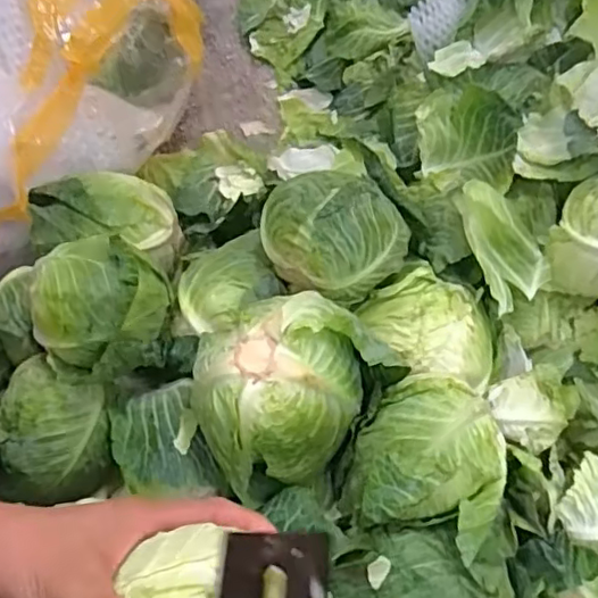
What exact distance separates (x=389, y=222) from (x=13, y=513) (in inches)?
15.38

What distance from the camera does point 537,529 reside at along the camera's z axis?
1.830 ft

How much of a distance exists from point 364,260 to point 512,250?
0.539 ft

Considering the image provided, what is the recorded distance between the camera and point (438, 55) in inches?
29.71

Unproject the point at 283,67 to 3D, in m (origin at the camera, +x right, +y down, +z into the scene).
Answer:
(-0.022, -0.322, 0.952)

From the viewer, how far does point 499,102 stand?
69.3cm

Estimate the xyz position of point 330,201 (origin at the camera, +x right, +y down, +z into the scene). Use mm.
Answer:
(27, -83, 580)

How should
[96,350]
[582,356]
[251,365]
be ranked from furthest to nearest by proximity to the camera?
1. [582,356]
2. [96,350]
3. [251,365]

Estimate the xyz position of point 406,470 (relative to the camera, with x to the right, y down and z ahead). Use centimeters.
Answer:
(8.3, 13.3, 52.0)

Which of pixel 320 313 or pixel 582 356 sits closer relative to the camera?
pixel 320 313

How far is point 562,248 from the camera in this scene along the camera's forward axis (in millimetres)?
637

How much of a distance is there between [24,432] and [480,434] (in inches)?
15.67

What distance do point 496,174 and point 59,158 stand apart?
480 mm

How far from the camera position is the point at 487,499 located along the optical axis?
531 millimetres

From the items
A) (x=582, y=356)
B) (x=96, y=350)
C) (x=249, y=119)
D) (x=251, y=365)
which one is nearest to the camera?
(x=251, y=365)

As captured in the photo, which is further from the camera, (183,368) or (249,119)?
(249,119)

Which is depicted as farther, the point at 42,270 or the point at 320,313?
the point at 42,270

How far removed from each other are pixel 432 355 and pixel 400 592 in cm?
20.2

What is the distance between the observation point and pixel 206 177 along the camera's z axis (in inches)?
33.83

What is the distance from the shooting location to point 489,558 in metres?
0.546

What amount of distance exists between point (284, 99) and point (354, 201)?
39.8cm

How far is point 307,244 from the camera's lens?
586 mm

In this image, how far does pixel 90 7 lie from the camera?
698 millimetres
